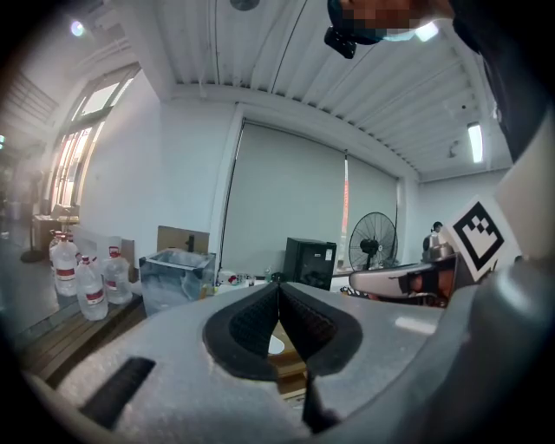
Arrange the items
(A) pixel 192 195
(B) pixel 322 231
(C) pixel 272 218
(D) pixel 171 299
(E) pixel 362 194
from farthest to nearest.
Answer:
(E) pixel 362 194, (B) pixel 322 231, (C) pixel 272 218, (A) pixel 192 195, (D) pixel 171 299

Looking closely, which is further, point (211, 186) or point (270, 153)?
point (270, 153)

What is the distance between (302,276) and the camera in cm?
111.4

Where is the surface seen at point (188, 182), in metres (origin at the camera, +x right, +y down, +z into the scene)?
(-0.982, -0.403, 1.259)

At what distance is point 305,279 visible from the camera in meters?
1.123

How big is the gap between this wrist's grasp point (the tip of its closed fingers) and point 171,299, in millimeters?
1129

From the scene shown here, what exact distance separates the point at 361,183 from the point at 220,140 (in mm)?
2363

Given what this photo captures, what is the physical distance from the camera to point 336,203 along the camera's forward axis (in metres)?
1.956

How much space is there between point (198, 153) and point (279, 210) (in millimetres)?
1222

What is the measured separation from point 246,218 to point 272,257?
60.4 centimetres

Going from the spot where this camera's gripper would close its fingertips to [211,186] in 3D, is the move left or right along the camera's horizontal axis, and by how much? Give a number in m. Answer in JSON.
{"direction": "left", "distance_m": 0.734}

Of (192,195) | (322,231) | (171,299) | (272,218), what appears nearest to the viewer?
(171,299)

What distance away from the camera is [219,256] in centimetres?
151.1

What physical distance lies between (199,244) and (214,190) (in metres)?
0.598

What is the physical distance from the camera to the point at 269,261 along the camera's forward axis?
65.75 inches

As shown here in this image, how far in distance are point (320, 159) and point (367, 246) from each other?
144.6 centimetres

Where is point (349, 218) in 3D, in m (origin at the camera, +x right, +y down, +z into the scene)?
(1.188, -0.013, 2.013)

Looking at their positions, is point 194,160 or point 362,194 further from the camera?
point 362,194

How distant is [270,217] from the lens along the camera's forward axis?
169.1 centimetres

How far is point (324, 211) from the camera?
1.896m

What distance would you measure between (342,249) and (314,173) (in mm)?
1298

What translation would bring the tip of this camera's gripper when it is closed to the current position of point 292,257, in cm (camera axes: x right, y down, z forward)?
(14.0, 32.0, 112.7)

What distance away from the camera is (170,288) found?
717 mm

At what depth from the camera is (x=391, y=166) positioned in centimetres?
216.1

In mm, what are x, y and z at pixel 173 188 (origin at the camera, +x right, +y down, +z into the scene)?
(-1160, -337, 1210)

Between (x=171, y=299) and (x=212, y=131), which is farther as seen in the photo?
(x=212, y=131)

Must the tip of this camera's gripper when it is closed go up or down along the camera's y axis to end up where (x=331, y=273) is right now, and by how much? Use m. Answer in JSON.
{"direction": "down", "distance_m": 0.486}
